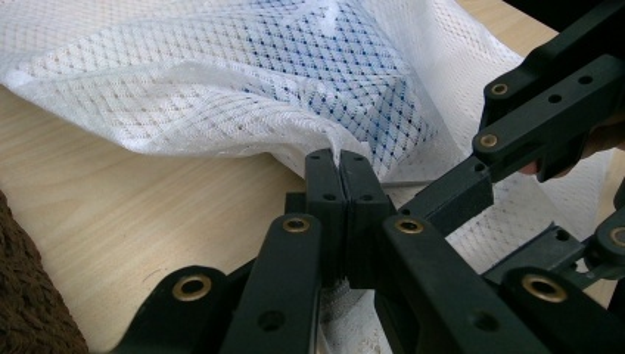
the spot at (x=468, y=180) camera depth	102 mm
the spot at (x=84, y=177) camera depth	174 mm
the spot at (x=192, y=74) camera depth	173 mm
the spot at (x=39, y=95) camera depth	166 mm
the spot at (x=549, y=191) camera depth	229 mm
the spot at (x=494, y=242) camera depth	196 mm
